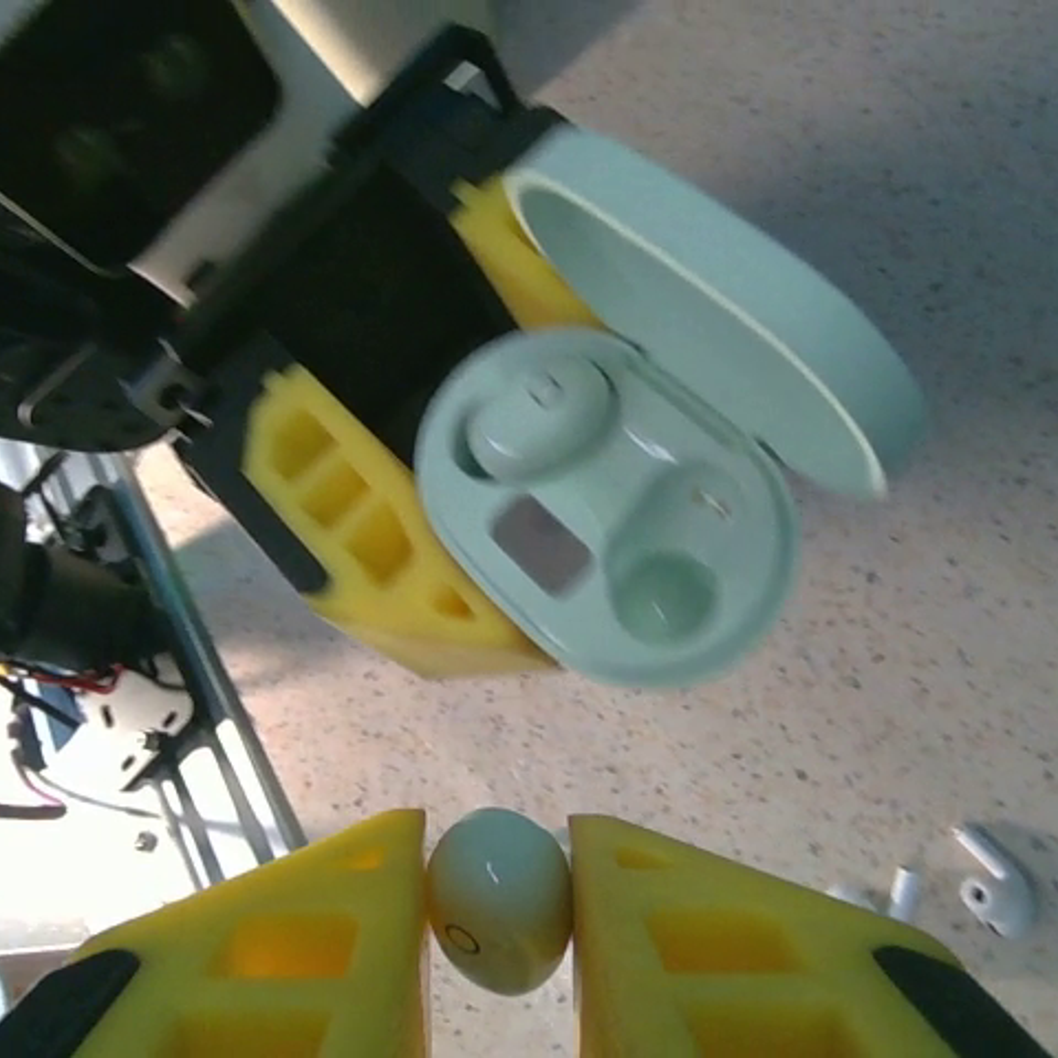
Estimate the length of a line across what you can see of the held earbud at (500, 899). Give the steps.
Actual span ≈ 1.7 cm
Edges: (500, 810), (500, 992)
Apparent span = 992 - 810 = 182 px
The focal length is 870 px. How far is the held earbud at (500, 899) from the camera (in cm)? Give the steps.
Distance = focal length · actual span / apparent span = 870 · 1.7 / 182 = 8.1 cm
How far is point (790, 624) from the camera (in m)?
0.32
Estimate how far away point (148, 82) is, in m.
0.12
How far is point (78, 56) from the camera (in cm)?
10.7
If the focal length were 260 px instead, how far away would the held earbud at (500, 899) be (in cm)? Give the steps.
Distance = focal length · actual span / apparent span = 260 · 1.7 / 182 = 2.4 cm
